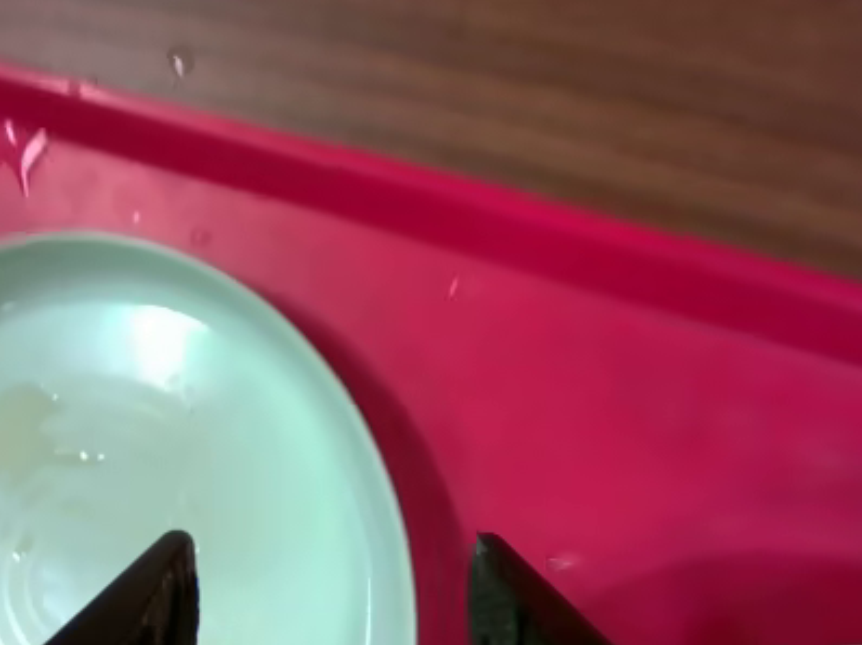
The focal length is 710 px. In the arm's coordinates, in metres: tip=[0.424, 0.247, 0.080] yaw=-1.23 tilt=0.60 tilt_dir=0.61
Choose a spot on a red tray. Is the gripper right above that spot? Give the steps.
Red tray: pixel (724, 427)
Spot straight below the gripper: (390, 499)
Offset right in the picture ≈ 0.077 m
Offset up in the picture ≈ 0.017 m
Picture right, in the arm's axes = (cos(yaw), sin(yaw)) = (cos(-1.23), sin(-1.23)) = (0.334, -0.942)
Picture up, in the arm's axes = (-sin(yaw), cos(yaw)) = (0.942, 0.334)
Move = offset right * picture right + offset up * picture up = 0.077 * (0.334, -0.942) + 0.017 * (0.942, 0.334) = (0.042, -0.067) m
Target = tip + move = (0.424, 0.247) + (0.042, -0.067) = (0.466, 0.180) m
Distance to move = sqrt(0.042^2 + (-0.067)^2) = 0.079 m
Lined up (within 0.02 m)? 0.079 >= 0.02, so no
